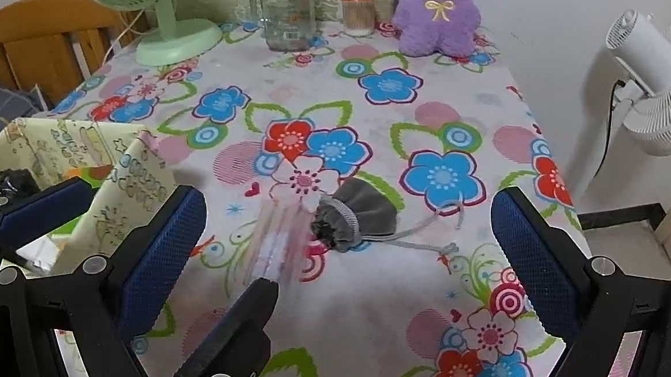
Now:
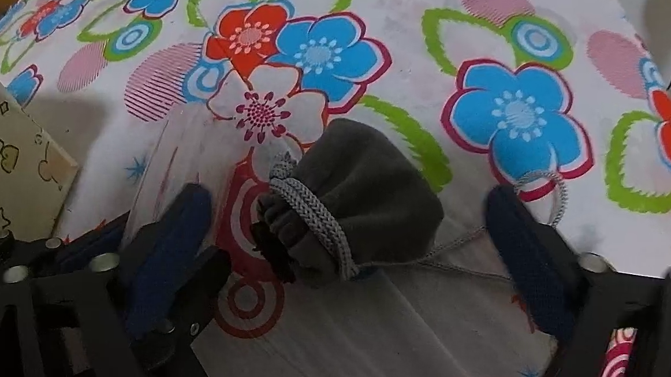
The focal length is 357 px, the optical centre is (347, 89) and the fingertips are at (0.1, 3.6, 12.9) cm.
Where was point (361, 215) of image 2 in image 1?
[364, 211]
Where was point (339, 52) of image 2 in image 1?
[344, 149]
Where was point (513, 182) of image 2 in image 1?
[436, 208]
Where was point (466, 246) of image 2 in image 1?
[411, 234]
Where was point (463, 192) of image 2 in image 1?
[410, 212]
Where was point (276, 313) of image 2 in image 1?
[321, 269]
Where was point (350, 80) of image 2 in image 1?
[351, 163]
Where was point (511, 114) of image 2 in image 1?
[438, 177]
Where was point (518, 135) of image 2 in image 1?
[441, 187]
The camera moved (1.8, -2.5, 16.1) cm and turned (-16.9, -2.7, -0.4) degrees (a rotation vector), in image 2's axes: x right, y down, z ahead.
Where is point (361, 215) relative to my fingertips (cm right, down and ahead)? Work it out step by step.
Match in image 1: (364, 211)
Lens distortion: small
With the camera's turn undone = (364, 211) rotated by (16.9, 2.7, 0.4) degrees = (379, 102)
Shift in y = 102 − 215 = -113 px
Pixels from centre = 102 − 89 = 13 px
Depth = (focal length × move down − pixels from centre × move ahead) ÷ shift = (357 × (-2.5) − 13 × 16.1) ÷ (-113) = (-892.5 − 209.3) ÷ (-113) = -1101.8 ÷ (-113) = 9.8 cm
Right of the camera ≈ 0.4 cm
Down from the camera ≈ 3.6 cm
Offset = (right, down, depth) − fingertips = (0.4, 3.6, 9.8) − (0.1, 3.6, 12.9) = (0.3, 0.0, -3.1) cm
Between the fingers? maybe
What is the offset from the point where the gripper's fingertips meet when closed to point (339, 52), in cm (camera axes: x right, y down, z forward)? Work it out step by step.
Match in image 1: (344, 149)
Lens distortion: small
With the camera's turn undone = (344, 149) rotated by (16.9, 2.7, 0.4) degrees = (361, 43)
Shift in x = 361 − 339 = 22 px
Pixels from centre = 361 − 347 = 14 px
Depth = (focal length × move right − pixels from centre × move ahead) ÷ shift = (357 × 1.8 − 14 × 16.1) ÷ 22 = (642.6 − 225.4) ÷ 22 = 417.2 ÷ 22 = 19.0 cm
Right of the camera = (x − centre x) × depth ÷ focal length = (339 − 347) × 19.0 ÷ 357 = -0.4 cm
Down from the camera = (y − centre y) × depth ÷ focal length = (52 − 89) × 19.0 ÷ 357 = -2.0 cm
Offset = (right, down, depth) − fingertips = (-0.4, -2.0, 19.0) − (0.1, 3.6, 12.9) = (-0.5, -5.6, 6.1) cm
Between the fingers? no
